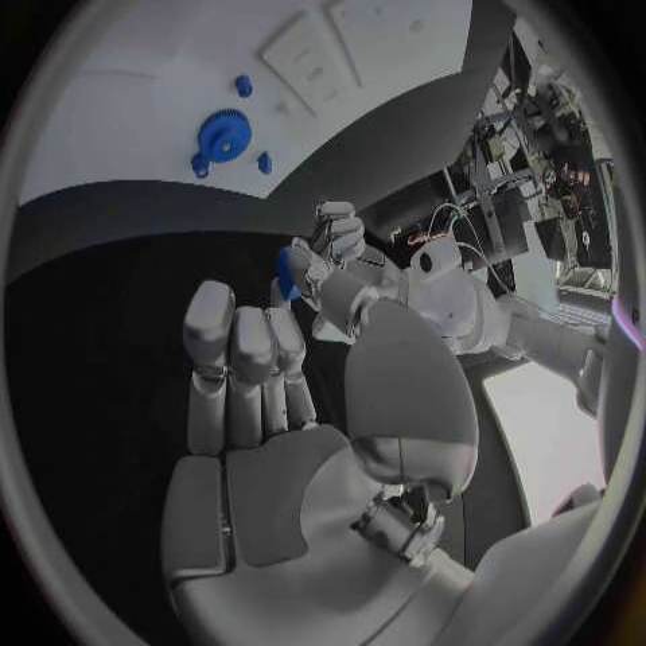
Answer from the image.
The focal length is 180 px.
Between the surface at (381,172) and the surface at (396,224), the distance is 129 centimetres.
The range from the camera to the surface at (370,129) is 24 centimetres.
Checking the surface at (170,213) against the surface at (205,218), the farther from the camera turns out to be the surface at (205,218).
